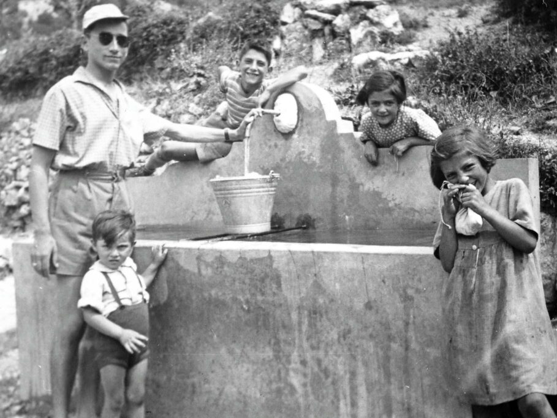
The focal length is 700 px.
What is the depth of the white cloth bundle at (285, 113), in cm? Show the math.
Edges: (285, 92), (285, 134)
True size ≈ 31.7 cm
Size in the image = 134 − 92 = 42 px
Depth = focal length × true size ÷ size in the image = 700 × 31.7 ÷ 42 = 528.3 cm
